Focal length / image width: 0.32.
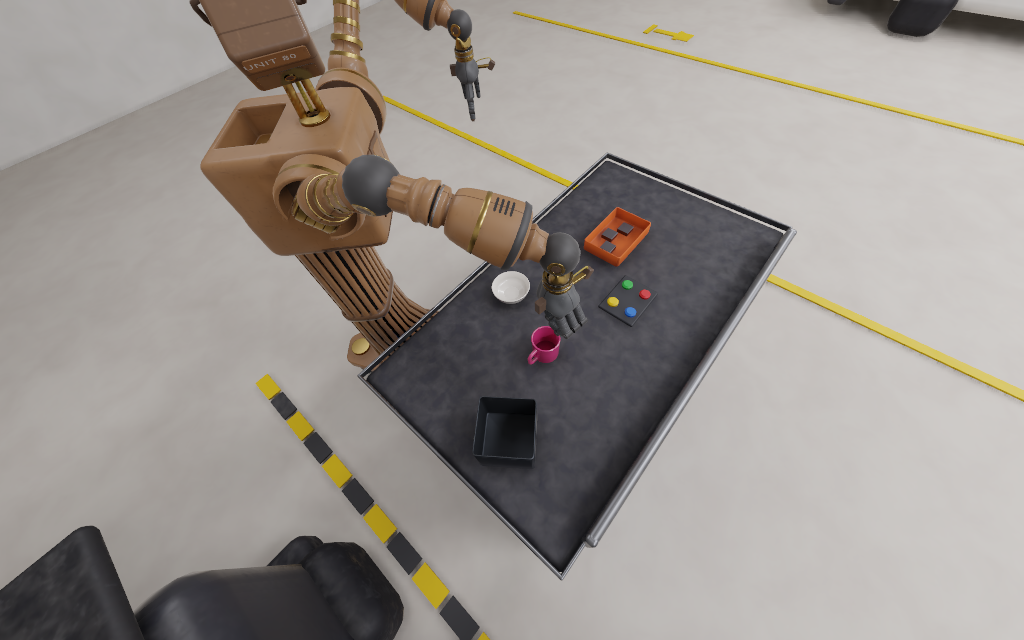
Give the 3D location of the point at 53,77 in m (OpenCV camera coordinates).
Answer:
(-4.555, -2.409, 3.610)

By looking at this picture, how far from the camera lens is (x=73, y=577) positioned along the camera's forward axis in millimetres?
876

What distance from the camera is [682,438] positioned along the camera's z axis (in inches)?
72.33

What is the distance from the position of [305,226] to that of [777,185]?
3.20 m

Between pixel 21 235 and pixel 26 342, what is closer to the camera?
pixel 26 342

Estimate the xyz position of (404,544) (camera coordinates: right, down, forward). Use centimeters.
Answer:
(-49.2, 102.8, 166.4)

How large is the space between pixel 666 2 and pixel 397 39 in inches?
137.05

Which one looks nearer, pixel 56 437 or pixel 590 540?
pixel 590 540

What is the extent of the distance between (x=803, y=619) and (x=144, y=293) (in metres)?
4.23

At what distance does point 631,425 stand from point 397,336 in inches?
44.52

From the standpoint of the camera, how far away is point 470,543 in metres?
1.66

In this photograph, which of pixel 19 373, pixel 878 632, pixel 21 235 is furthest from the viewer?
pixel 21 235

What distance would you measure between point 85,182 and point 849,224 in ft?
21.21

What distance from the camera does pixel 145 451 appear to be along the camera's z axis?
2004 mm

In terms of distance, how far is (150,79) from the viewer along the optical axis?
4.10m

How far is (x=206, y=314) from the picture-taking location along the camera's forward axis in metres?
2.49

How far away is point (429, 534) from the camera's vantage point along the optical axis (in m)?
1.69

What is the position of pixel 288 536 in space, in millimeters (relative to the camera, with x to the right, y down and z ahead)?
(-1065, 1031, 1731)

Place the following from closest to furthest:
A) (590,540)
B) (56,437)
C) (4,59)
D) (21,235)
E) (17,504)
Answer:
(590,540) < (17,504) < (56,437) < (21,235) < (4,59)

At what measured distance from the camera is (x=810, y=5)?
4.32m

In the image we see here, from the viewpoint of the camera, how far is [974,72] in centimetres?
334.6

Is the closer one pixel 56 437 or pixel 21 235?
pixel 56 437

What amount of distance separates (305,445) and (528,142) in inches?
114.62
